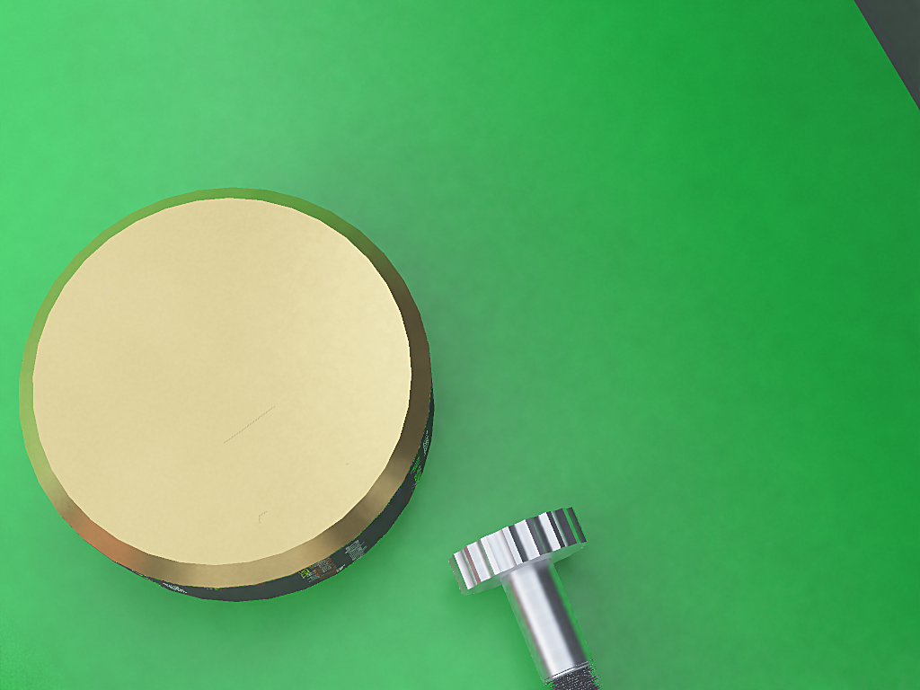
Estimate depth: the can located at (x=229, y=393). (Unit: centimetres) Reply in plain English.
Looking through the camera, the can located at (x=229, y=393) is about 30.2 cm away.
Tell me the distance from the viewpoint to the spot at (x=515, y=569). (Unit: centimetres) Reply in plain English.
The picture puts the spot at (x=515, y=569) at a depth of 30.5 cm.
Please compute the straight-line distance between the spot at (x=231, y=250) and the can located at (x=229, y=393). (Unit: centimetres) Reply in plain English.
Between the spot at (x=231, y=250) and the can located at (x=229, y=393), the distance is 3.1 cm.
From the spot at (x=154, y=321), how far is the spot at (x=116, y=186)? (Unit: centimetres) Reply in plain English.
distance from the spot at (x=154, y=321) to the spot at (x=116, y=186) is roughly 5.9 cm
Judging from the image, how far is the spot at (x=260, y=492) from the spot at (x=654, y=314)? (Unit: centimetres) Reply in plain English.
The distance from the spot at (x=260, y=492) to the spot at (x=654, y=314) is 10.3 cm.
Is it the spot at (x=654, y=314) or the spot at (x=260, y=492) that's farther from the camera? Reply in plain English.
For the spot at (x=654, y=314) versus the spot at (x=260, y=492), the deeper object is the spot at (x=654, y=314).
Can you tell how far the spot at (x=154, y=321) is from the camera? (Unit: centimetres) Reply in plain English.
From the lens, the spot at (x=154, y=321) is about 30.6 cm away.
